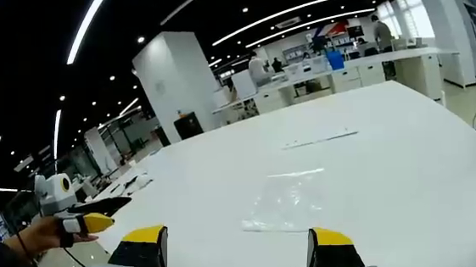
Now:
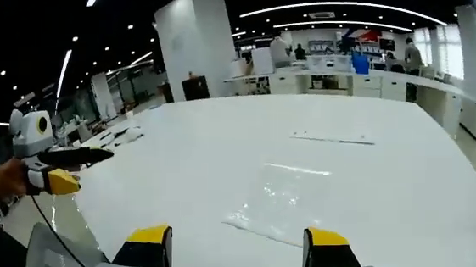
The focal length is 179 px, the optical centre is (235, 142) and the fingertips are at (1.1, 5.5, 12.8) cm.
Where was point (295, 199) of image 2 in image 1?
[299, 199]
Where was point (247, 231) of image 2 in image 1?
[265, 232]
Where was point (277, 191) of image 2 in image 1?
[282, 196]
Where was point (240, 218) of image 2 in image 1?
[257, 224]
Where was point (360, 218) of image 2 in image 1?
[358, 198]
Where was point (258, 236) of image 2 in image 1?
[276, 234]
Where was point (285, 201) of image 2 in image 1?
[290, 202]
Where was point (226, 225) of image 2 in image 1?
[245, 233]
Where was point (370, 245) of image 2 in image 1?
[374, 223]
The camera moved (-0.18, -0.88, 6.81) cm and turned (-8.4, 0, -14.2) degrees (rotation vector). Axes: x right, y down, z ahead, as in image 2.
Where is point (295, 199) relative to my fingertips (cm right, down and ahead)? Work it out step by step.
Match in image 1: (299, 199)
Lens distortion: too large to triangulate
Depth ≈ 33.3 cm
Right of the camera ≈ 12.0 cm
Down from the camera ≈ 11.5 cm
Offset = (right, down, depth) − fingertips = (12.0, 11.5, 33.3) − (1.1, 5.5, 12.8) = (10.9, 6.0, 20.5) cm
Between the fingers? no
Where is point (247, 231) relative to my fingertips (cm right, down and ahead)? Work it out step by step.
Match in image 1: (265, 232)
Lens distortion: too large to triangulate
Depth ≈ 28.6 cm
Right of the camera ≈ 2.0 cm
Down from the camera ≈ 15.7 cm
Offset = (right, down, depth) − fingertips = (2.0, 15.7, 28.6) − (1.1, 5.5, 12.8) = (0.9, 10.2, 15.8) cm
Between the fingers? no
